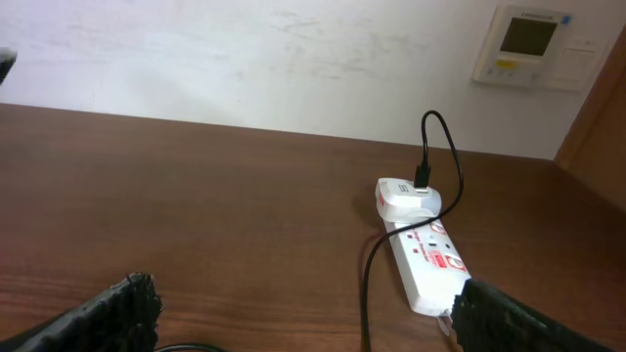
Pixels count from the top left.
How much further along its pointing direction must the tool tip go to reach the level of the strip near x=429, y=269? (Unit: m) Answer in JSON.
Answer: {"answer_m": 0.17}
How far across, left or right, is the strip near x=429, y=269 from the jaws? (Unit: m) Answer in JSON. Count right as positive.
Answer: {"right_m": 0.11}
